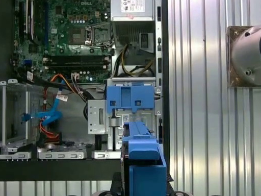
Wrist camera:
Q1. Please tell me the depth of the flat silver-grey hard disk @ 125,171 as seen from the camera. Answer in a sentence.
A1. The distance between the lens and the flat silver-grey hard disk @ 125,171 is 11.3 centimetres.

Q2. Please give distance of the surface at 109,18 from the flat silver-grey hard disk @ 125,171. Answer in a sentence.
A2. Taking depth into account, the surface at 109,18 and the flat silver-grey hard disk @ 125,171 are 46.8 centimetres apart.

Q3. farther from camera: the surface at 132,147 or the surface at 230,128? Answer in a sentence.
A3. Between the surface at 132,147 and the surface at 230,128, the object deeper in the scene is the surface at 230,128.

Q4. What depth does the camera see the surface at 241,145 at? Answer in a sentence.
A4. The surface at 241,145 is at a depth of 52.3 centimetres.

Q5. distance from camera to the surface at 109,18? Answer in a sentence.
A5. Along the camera's viewing axis, the surface at 109,18 is 51.1 centimetres out.

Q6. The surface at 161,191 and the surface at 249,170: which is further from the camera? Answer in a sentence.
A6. Comparing the surface at 161,191 with the surface at 249,170, the object at greater depth is the surface at 249,170.

